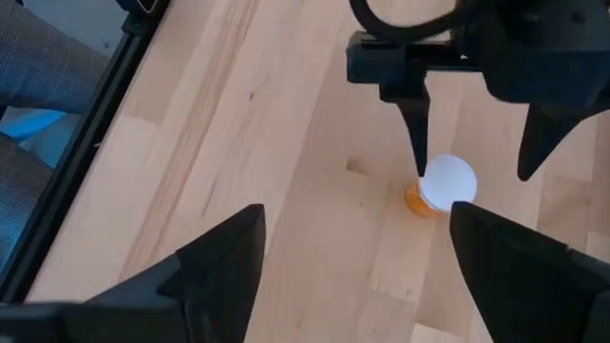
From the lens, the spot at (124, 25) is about 16 inches away.
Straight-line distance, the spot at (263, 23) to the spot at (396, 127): 7 inches.
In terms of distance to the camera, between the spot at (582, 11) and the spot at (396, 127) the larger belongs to the spot at (396, 127).
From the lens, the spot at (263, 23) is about 16 inches away.
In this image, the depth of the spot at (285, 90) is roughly 15 inches.
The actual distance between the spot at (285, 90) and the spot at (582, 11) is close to 11 inches.
